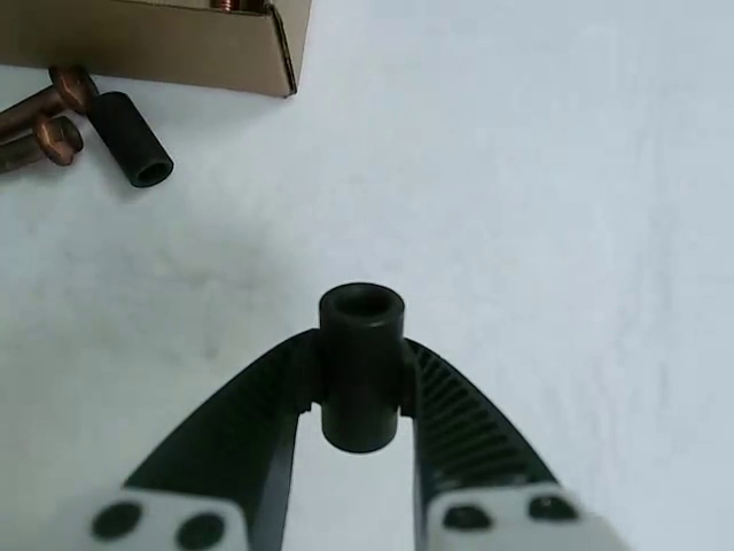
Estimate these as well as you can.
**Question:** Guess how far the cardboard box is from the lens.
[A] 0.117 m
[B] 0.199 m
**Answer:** [B] 0.199 m

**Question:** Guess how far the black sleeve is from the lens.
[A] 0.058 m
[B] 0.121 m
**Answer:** [B] 0.121 m

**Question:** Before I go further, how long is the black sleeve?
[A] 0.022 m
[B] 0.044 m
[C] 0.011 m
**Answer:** [B] 0.044 m

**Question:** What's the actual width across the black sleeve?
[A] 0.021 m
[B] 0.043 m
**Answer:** [A] 0.021 m

